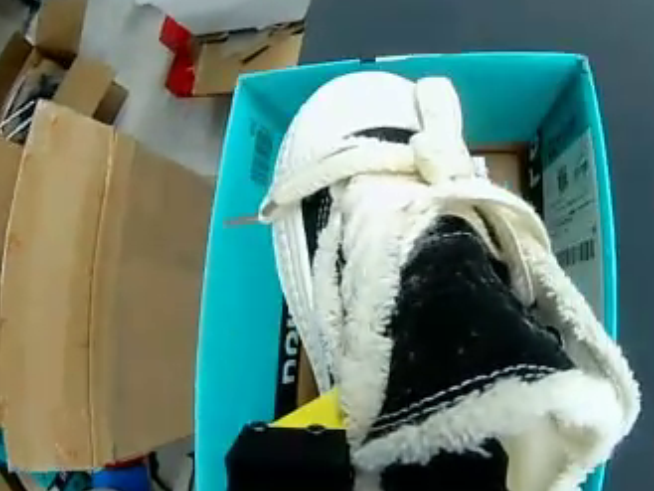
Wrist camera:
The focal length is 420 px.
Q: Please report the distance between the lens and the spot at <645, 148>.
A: 11.7 inches.
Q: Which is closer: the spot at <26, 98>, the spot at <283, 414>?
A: The spot at <283, 414>.
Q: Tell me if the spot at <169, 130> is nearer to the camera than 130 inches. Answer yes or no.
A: Yes.
